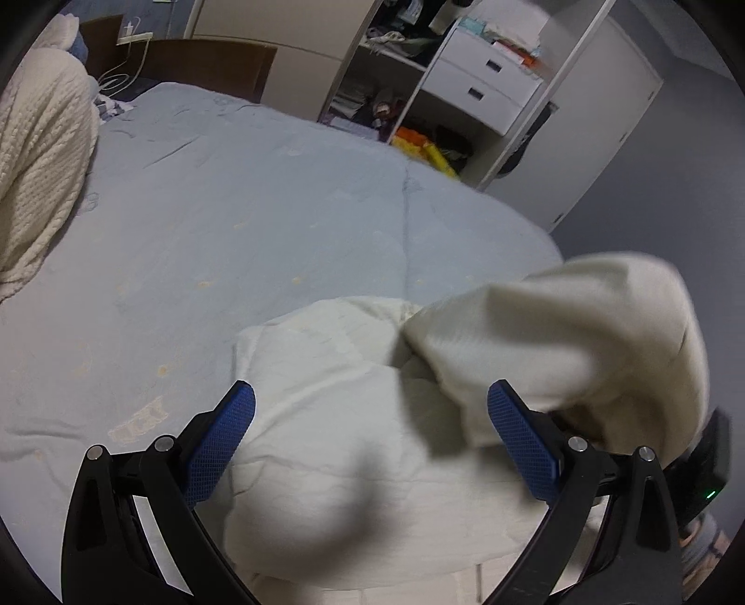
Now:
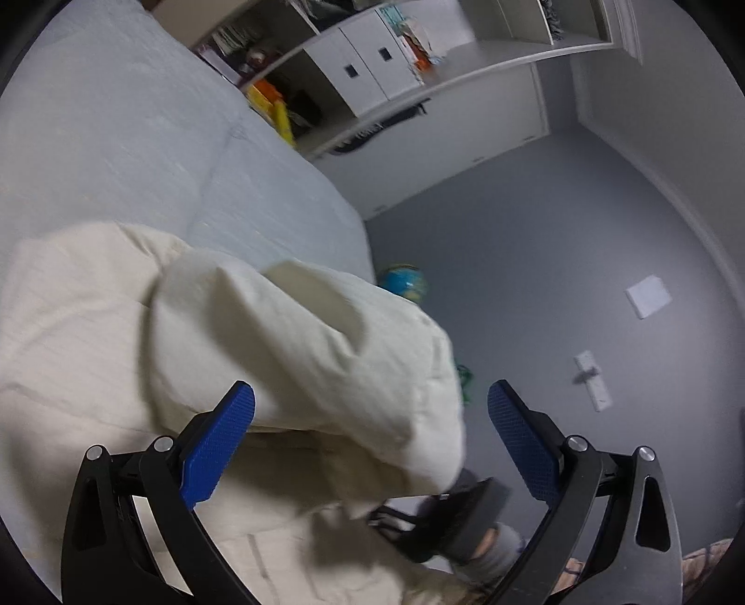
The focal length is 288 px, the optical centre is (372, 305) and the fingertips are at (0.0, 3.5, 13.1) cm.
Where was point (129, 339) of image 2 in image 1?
[394, 401]
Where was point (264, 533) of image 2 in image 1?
[491, 562]
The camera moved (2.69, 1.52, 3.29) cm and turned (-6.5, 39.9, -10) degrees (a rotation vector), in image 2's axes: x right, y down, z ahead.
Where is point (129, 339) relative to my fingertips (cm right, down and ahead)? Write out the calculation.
Same point in image 1: (394, 401)
Lens distortion: too large to triangulate
Estimated depth ≈ 17.3 cm
Right of the camera ≈ -20.1 cm
Down from the camera ≈ 2.8 cm
From the fingertips = (right, down, depth) - fingertips = (-20.1, 2.8, 17.3) - (0.0, 3.5, 13.1) = (-20.1, -0.7, 4.2) cm
Between the fingers? no
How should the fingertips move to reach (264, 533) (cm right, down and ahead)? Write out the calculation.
Same point in image 1: (491, 562)
Lens distortion: too large to triangulate
Estimated depth ≈ 20.8 cm
Right of the camera ≈ -11.0 cm
Down from the camera ≈ 23.2 cm
From the fingertips = (right, down, depth) - fingertips = (-11.0, 23.2, 20.8) - (0.0, 3.5, 13.1) = (-11.0, 19.7, 7.7) cm
Between the fingers? no
